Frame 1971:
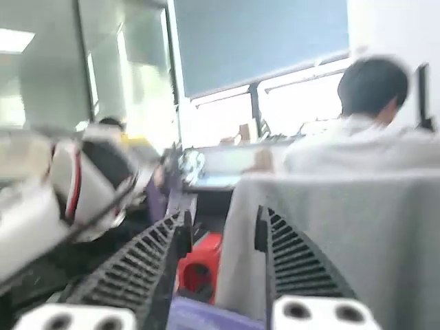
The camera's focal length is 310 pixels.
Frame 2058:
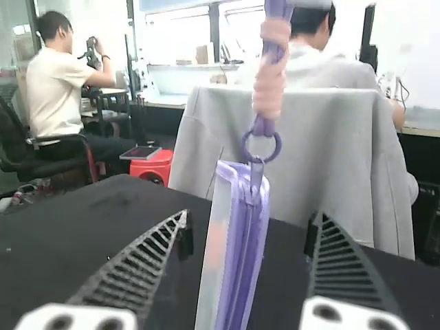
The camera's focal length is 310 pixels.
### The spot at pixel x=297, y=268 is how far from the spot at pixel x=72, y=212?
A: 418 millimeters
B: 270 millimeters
A

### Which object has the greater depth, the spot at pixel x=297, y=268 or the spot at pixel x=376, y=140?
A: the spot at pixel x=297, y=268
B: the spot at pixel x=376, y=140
B

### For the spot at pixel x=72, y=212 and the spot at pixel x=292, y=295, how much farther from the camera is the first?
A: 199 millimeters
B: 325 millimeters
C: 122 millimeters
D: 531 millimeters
A

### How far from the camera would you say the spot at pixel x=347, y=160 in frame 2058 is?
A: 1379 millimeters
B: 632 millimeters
B

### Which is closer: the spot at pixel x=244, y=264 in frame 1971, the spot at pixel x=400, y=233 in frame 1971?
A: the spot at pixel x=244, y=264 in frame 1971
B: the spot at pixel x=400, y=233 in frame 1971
B

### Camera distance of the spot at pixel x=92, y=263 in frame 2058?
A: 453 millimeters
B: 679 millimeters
A

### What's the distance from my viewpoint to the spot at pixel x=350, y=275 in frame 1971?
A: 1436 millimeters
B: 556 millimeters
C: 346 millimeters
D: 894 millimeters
B

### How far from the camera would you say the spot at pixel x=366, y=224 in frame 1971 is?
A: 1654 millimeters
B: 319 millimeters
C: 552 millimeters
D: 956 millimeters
C

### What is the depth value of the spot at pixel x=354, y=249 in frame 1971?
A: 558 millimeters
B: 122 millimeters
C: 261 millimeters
A

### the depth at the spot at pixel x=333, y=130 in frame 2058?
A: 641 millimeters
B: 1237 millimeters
A

